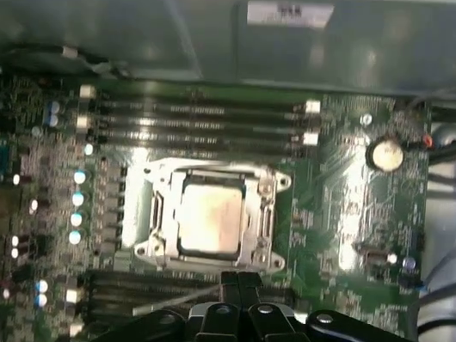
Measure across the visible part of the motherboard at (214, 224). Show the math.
Actual span ≈ 28.8 cm
Edges: (8, 214), (423, 235)
Span in pixels = √((423 - 8)² + (235 - 214)²) = 416 px
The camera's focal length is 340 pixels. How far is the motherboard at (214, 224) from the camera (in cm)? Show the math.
Distance = focal length × actual span / span in pixels = 340 × 28.8 / 416 = 23.5 cm
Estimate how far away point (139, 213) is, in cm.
23.9
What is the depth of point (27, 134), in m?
0.245
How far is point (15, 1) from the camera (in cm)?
13.6
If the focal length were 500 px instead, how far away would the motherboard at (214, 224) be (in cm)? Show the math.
Distance = focal length × actual span / span in pixels = 500 × 28.8 / 416 = 34.6 cm
